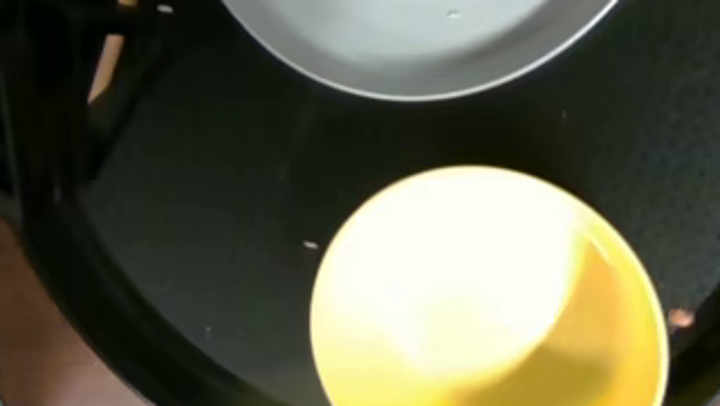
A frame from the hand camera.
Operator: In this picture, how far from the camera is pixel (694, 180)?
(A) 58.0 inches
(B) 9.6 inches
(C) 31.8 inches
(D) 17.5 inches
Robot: (B) 9.6 inches
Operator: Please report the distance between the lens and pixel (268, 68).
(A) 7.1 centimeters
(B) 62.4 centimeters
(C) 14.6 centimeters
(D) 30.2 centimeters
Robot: (D) 30.2 centimeters
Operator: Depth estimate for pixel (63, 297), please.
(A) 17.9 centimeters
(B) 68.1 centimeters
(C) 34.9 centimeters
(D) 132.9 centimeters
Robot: (C) 34.9 centimeters
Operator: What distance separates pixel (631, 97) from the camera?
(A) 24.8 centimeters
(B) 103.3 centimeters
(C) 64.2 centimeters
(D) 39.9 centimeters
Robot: (A) 24.8 centimeters
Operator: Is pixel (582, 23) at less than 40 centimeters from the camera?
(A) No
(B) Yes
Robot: (B) Yes
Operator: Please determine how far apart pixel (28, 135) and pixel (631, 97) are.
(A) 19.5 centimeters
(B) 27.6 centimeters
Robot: (A) 19.5 centimeters
